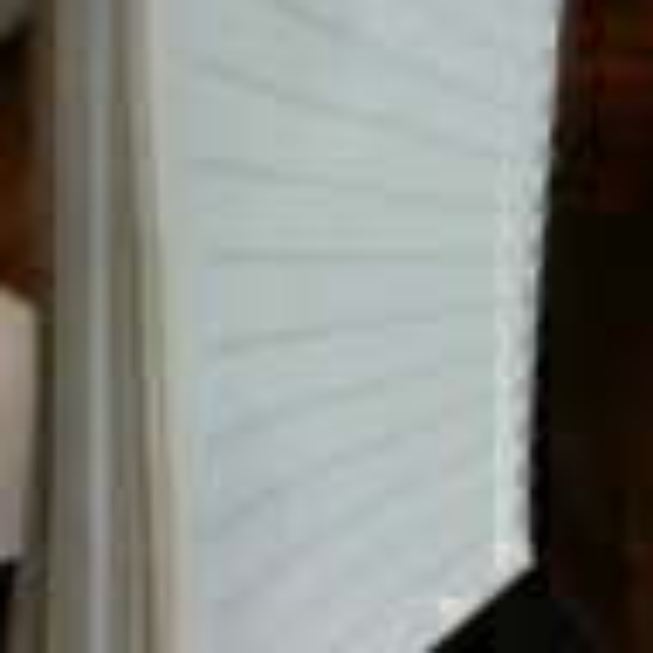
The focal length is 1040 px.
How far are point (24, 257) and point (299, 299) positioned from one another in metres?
0.243

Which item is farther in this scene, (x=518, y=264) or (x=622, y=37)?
(x=622, y=37)

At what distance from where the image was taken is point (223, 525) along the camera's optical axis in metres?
0.093

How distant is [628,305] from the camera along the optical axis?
1.208 ft

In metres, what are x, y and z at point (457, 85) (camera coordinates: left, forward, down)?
(-0.018, 0.143, -0.032)

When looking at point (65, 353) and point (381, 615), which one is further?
point (381, 615)

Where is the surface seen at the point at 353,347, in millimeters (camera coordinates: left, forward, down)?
(-3, 120, 2)

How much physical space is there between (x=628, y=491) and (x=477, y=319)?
0.212 metres

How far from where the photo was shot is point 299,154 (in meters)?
0.103

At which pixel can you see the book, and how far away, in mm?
(353, 333), 120 mm

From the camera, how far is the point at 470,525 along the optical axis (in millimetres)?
166

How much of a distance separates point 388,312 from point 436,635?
0.055 metres

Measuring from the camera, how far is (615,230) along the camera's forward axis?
38.1 centimetres

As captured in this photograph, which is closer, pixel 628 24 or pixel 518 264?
pixel 518 264

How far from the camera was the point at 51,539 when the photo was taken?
79 millimetres

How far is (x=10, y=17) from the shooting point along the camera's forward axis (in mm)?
269

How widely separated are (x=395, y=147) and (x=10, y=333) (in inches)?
11.16

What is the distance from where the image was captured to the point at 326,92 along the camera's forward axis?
0.353ft
